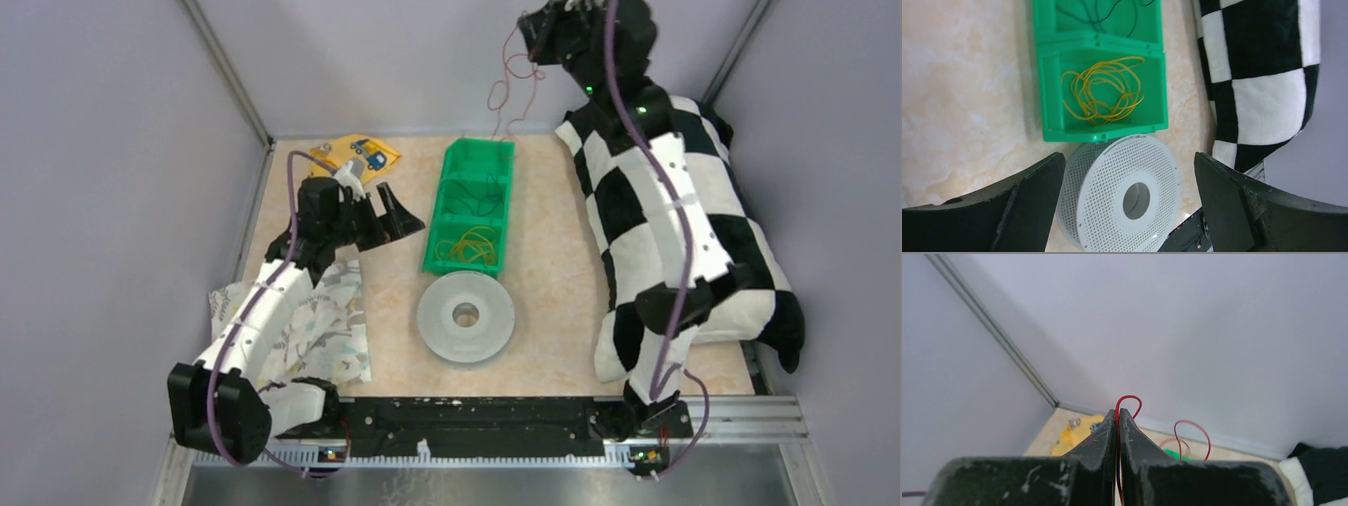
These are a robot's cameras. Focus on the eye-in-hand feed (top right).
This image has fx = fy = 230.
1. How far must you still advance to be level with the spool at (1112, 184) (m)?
0.057 m
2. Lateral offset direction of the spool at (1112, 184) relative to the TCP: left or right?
left
